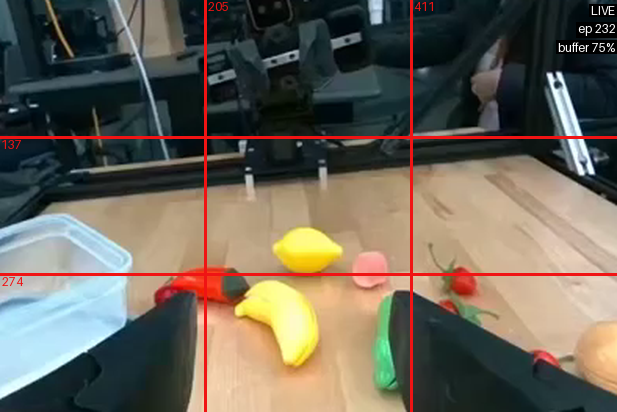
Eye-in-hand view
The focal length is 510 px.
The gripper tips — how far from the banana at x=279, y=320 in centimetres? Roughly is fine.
about 27 centimetres
